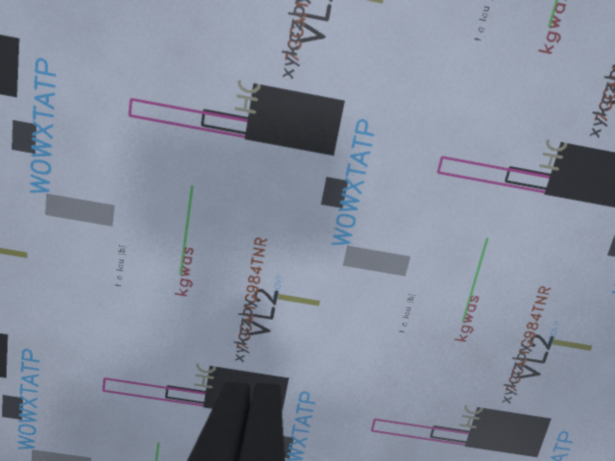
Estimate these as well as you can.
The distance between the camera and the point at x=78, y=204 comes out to 169 mm.
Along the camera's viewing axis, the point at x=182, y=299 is 179 mm out.
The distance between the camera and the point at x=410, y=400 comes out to 191 mm.
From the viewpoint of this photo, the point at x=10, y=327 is 180 mm away.
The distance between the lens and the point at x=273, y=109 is 162 mm.
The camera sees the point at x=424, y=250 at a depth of 175 mm.
